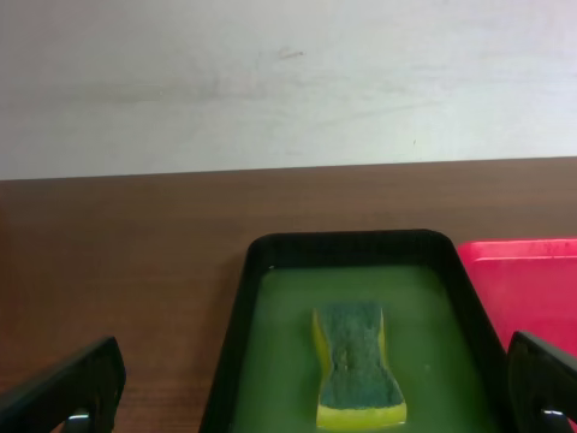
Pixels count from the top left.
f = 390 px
The camera is separated from the surface at (72,285) by 41 cm.
The distance between the lens and the surface at (60,69) is 59 cm.
The distance from the camera to the surface at (140,94) exceeds that to the surface at (16,274) by 16 cm.
In this photo, of the surface at (156,211) and the surface at (153,153), the one closer to the camera is the surface at (156,211).
